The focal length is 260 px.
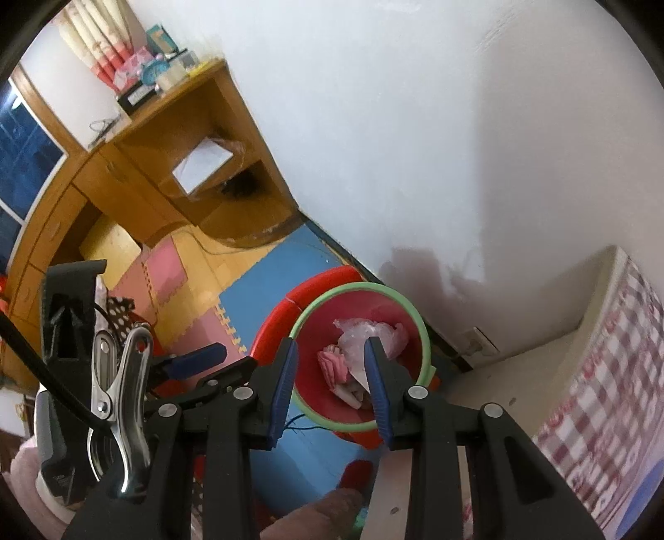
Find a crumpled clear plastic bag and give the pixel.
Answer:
[371,332]

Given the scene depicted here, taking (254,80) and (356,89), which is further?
(254,80)

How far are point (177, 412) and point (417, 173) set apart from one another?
0.351 metres

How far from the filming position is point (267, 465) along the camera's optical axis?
2.415 feet

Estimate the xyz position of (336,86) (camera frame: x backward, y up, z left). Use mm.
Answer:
(-284, 267, -6)

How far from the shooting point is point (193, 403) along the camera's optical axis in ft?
0.384

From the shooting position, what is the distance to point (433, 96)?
190 mm

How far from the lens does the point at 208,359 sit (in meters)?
0.188

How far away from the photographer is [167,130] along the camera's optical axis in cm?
72.7

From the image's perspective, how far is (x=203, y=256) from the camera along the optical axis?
3.982ft

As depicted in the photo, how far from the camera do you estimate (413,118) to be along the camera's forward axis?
0.237 m

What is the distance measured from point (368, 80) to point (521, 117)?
0.183 m

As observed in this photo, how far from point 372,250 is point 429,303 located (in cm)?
20.9

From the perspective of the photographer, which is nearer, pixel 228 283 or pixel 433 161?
pixel 433 161

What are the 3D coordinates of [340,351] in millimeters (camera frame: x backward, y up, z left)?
(-526, -153, -17)

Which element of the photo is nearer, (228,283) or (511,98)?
(511,98)

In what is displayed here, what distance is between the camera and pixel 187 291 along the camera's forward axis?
1.152 meters

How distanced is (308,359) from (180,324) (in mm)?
921

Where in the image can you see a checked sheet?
[609,374]
